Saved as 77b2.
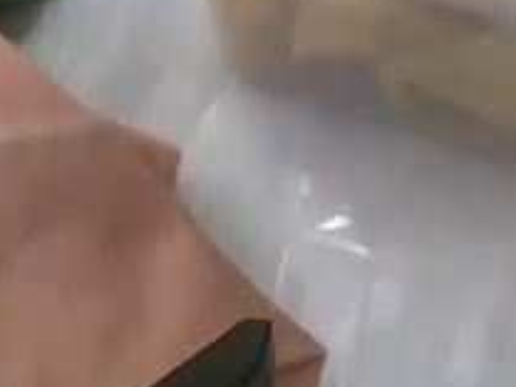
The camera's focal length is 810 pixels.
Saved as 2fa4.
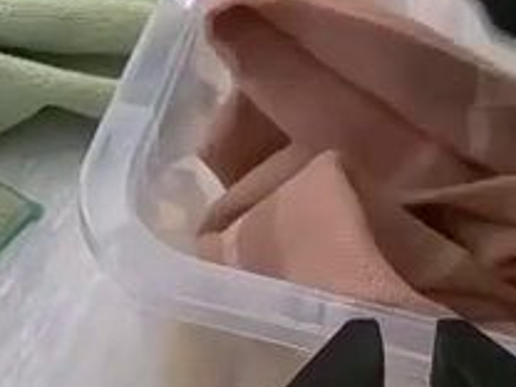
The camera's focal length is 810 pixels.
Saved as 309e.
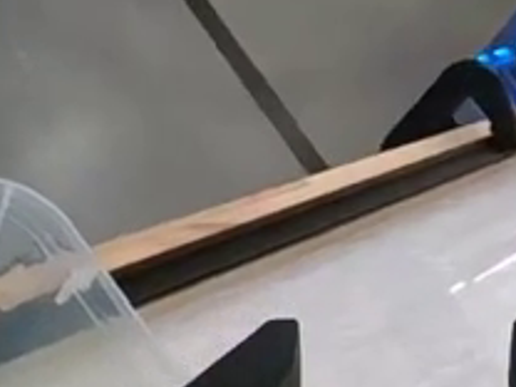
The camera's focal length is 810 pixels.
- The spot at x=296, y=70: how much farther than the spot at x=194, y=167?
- 0.365 m
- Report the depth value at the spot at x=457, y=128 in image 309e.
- 0.734 m
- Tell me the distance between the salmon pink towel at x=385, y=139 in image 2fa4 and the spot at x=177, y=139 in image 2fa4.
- 0.061 m
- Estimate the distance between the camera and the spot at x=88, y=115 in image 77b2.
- 0.274 m
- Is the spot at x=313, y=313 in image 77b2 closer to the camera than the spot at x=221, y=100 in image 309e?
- yes
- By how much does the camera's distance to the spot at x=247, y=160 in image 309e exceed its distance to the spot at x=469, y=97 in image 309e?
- 1.153 m
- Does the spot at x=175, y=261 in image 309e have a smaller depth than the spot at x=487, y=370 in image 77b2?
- no
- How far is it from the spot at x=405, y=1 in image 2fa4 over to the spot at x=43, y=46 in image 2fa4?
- 0.174 m
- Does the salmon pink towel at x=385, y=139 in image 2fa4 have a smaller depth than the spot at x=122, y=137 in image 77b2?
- yes
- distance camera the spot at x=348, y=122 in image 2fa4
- 0.231 m
